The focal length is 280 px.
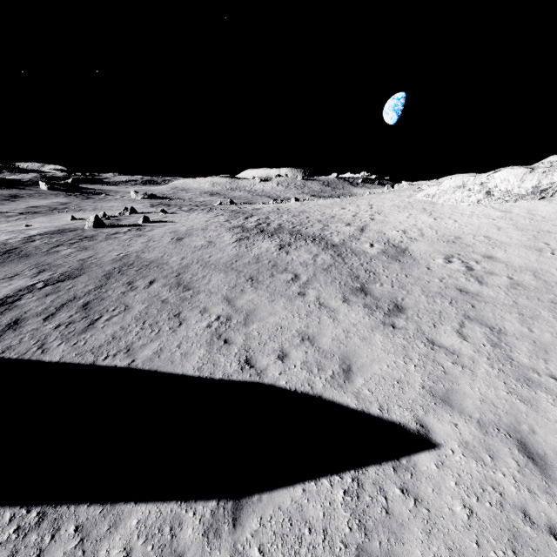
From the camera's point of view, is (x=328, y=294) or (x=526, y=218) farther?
(x=526, y=218)

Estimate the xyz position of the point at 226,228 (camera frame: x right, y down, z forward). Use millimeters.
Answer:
(-4558, -4405, 24516)

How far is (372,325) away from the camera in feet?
32.4

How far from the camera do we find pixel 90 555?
4523 mm

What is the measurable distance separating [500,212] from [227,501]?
2382 centimetres

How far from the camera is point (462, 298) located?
433 inches

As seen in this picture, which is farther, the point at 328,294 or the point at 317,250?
the point at 317,250

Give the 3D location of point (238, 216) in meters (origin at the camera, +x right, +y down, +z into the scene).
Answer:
(-4.75, -7.31, 32.72)

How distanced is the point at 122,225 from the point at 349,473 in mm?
27416

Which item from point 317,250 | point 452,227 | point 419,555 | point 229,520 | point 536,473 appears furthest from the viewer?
point 452,227

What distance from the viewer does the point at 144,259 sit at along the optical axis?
16188 millimetres

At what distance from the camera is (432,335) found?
9164 mm

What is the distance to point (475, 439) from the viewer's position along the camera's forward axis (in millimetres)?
5969

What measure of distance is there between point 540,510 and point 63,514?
27.6 feet

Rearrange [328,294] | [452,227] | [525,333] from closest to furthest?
[525,333]
[328,294]
[452,227]

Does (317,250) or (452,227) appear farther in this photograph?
(452,227)

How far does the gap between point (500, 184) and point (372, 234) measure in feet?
34.9

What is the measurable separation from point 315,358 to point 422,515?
4.30 m

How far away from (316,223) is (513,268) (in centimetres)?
1547

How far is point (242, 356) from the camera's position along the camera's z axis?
28.7 feet

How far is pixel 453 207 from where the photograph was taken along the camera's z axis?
23.5m

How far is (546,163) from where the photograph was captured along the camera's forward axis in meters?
34.5

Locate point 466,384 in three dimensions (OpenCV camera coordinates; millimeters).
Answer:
(4937, 2771, 7297)
